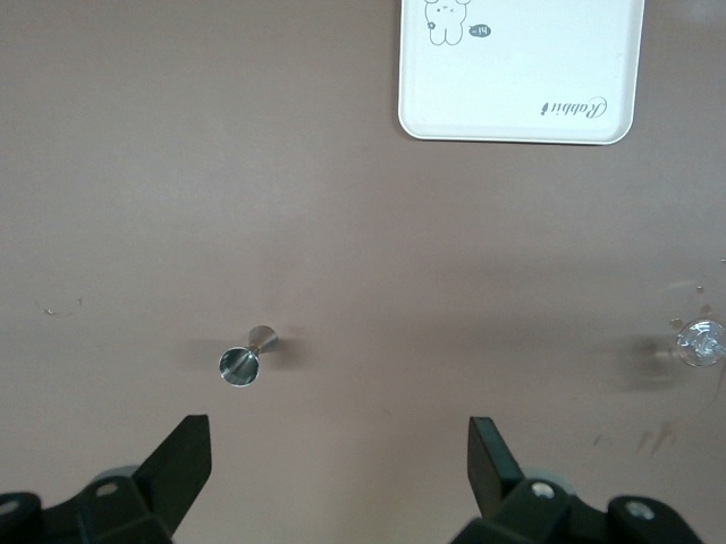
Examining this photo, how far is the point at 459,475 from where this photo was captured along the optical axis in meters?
0.646

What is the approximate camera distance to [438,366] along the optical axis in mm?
625

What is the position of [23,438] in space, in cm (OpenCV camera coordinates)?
(-50.2, 23.6, 63.8)

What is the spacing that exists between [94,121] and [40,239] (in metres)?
0.179

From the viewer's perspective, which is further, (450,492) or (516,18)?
(450,492)

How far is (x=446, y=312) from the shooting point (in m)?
0.614

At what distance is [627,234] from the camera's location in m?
0.601

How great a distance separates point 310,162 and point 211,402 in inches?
14.52

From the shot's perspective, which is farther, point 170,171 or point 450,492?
point 450,492

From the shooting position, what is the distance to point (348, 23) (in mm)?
564

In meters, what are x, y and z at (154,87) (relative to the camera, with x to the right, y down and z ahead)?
(-0.279, -0.249, 0.574)

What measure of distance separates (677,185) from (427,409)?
1.519 feet

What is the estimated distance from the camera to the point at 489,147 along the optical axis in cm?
58.5

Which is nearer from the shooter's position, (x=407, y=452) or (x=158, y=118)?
(x=158, y=118)

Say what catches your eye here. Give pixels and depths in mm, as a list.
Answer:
- jigger (244,357): 509 mm

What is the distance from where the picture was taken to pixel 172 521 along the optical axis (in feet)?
0.412

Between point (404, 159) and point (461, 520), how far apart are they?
0.536 meters

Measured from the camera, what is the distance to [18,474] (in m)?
0.645
